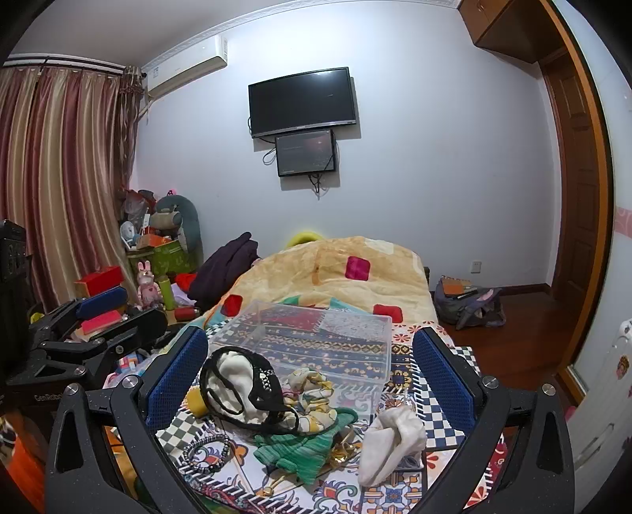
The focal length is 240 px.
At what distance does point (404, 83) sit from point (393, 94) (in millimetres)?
130

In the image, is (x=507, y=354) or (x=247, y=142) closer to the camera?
(x=507, y=354)

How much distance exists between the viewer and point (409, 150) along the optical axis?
1.413 metres

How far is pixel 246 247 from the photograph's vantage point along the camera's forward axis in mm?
1150

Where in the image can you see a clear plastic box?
(316, 339)

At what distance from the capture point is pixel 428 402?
0.283 meters

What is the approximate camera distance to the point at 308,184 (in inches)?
64.32

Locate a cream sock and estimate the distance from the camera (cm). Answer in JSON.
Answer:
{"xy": [390, 439], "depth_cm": 20.2}

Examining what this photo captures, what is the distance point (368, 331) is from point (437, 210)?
1416 millimetres

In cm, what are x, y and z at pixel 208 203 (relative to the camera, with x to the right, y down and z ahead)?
(-80.9, -47.4, 182.9)

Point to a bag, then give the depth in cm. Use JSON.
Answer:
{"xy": [469, 304], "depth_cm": 121.5}

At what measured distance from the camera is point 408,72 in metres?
1.219

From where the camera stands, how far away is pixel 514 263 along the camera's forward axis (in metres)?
1.451

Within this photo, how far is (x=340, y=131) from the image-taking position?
57.92 inches

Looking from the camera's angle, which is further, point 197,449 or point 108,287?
point 108,287

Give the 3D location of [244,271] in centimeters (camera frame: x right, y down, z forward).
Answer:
(-28.0, 4.0, 104.2)

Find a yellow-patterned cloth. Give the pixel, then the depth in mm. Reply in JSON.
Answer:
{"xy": [311, 388], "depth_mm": 253}

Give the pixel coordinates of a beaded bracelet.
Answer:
[207, 451]

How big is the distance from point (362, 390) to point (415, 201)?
1.525 metres

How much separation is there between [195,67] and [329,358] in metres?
2.272

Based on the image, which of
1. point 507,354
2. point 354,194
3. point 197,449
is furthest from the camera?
point 354,194

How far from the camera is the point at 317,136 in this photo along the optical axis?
1443 mm
